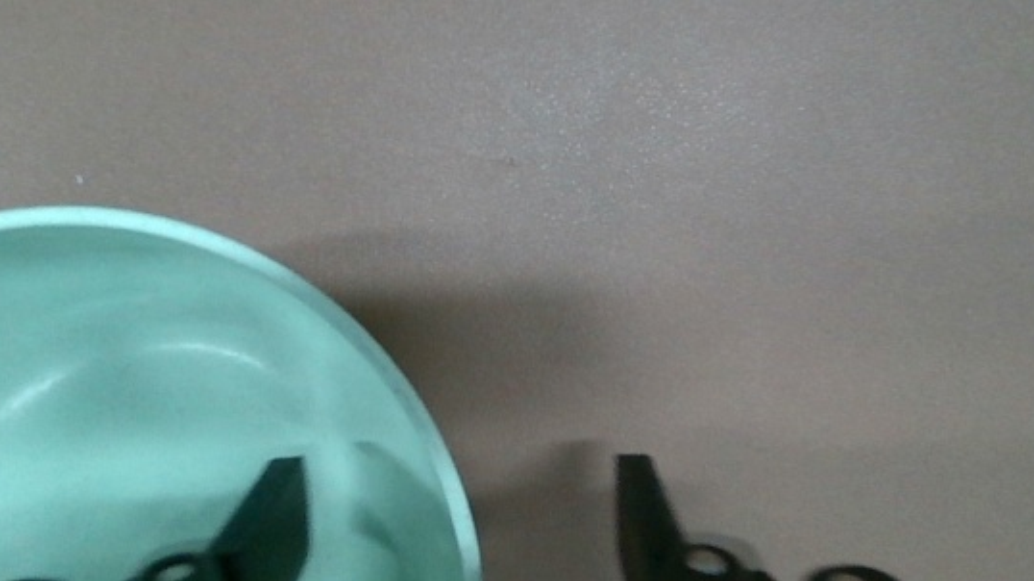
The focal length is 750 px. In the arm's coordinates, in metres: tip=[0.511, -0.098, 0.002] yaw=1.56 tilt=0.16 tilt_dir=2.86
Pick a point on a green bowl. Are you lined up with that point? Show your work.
Green bowl: at (102, 406)
Spot straight below the gripper: (461, 487)
Error right in the picture ~ -0.076 m
Error up in the picture ~ 0.019 m
Picture right, in the arm's axes = (cos(yaw), sin(yaw)) = (cos(1.56), sin(1.56)) = (0.011, 1.000)
Picture up, in the arm's axes = (-sin(yaw), cos(yaw)) = (-1.000, 0.011)
Move = error right * picture right + error up * picture up = -0.076 * (0.011, 1.000) + 0.019 * (-1.000, 0.011) = (-0.020, -0.076) m
Goal = tip + move = (0.511, -0.098) + (-0.020, -0.076) = (0.491, -0.174) m
Length of the move = sqrt((-0.020)**2 + (-0.076)**2) = 0.079 m
Lined up (within 0.02 m)? 0.079 >= 0.02, so no
